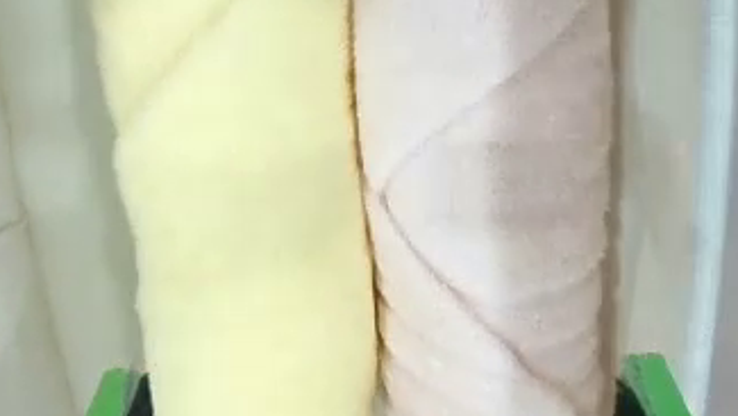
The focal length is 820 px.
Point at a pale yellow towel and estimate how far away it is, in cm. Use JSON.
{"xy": [235, 235], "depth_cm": 22.9}
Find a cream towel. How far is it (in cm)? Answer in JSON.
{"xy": [487, 212], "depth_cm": 22.6}
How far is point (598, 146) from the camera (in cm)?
22.4
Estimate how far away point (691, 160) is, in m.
0.158
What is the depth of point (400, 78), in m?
0.219
